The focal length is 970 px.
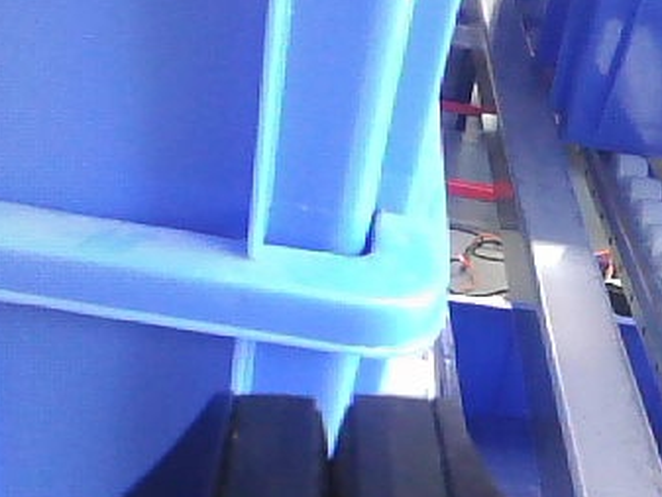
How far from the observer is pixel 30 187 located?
226 millimetres

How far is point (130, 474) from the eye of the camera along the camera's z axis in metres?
0.261

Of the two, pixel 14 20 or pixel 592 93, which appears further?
pixel 592 93

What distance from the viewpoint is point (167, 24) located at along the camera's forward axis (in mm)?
205

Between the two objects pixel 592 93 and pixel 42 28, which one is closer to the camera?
pixel 42 28

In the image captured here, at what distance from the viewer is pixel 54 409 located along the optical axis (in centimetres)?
24.9

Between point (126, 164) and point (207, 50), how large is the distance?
0.034 metres

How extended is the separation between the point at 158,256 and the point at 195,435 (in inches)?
4.67

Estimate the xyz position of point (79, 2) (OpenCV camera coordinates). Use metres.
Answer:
(-0.053, -0.052, 0.204)

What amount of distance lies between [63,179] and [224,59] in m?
0.050

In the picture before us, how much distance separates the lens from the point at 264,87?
204mm

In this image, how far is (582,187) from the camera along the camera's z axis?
27.80 inches

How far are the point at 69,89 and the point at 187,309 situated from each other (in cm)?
5.5

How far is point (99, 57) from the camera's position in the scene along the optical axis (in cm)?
21.0

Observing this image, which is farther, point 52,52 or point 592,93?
point 592,93

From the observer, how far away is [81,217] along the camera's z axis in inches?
9.00

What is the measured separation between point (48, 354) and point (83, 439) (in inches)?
1.16

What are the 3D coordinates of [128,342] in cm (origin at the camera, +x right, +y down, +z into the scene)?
(-4.9, 2.3, 23.4)

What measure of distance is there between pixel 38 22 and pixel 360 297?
9.1cm

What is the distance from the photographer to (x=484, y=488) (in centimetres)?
9.5

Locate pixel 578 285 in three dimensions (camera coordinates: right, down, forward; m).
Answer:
(0.131, 0.020, 0.516)
